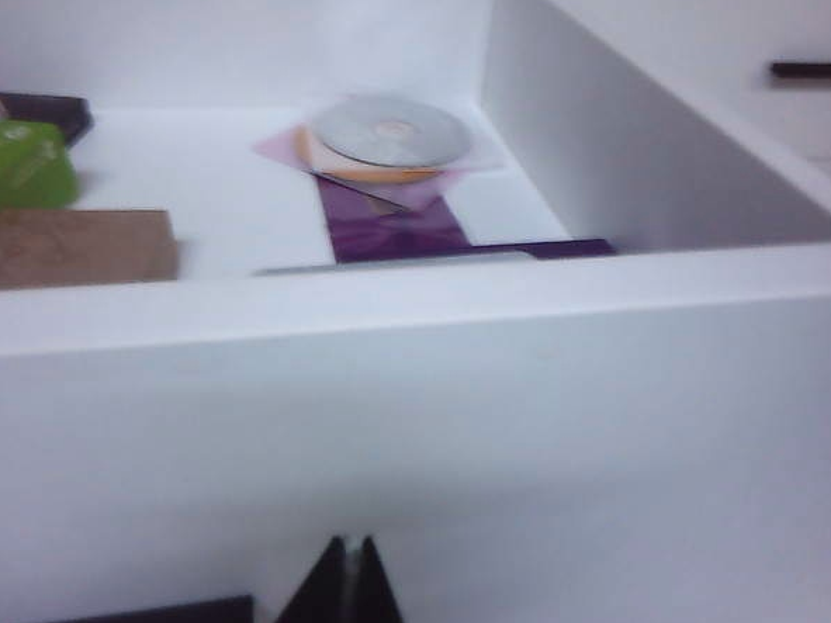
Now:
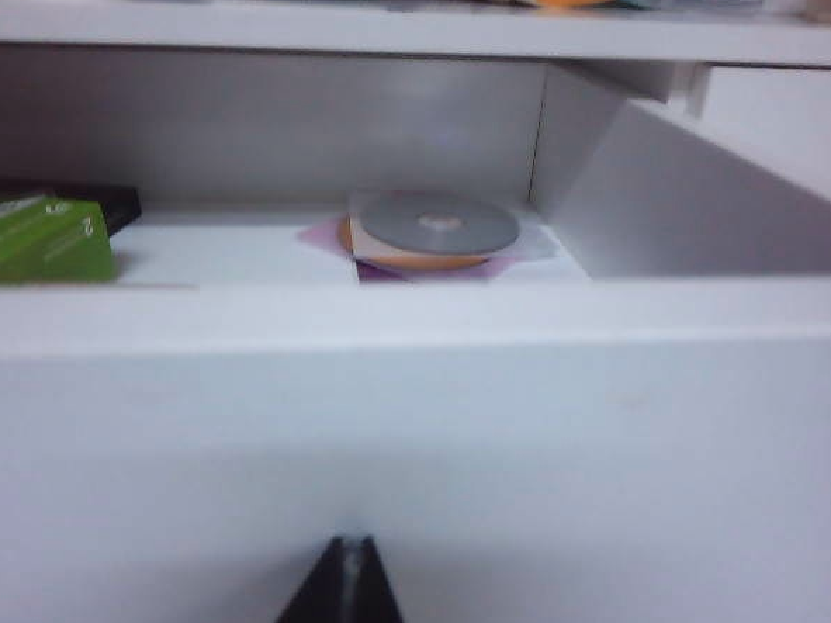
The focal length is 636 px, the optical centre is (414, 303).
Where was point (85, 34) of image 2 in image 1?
out of view
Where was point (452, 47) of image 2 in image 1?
out of view
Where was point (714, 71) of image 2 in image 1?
out of view
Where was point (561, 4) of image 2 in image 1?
out of view
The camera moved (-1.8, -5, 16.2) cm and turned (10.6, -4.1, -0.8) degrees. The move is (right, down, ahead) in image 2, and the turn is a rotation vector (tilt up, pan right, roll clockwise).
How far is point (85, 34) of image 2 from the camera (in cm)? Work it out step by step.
Same point in image 1: out of view, so can't triangulate
Depth by eye ≈ 30.1 cm
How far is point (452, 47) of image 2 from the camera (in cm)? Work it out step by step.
Same point in image 1: out of view, so can't triangulate
Depth by eye ≈ 32.3 cm
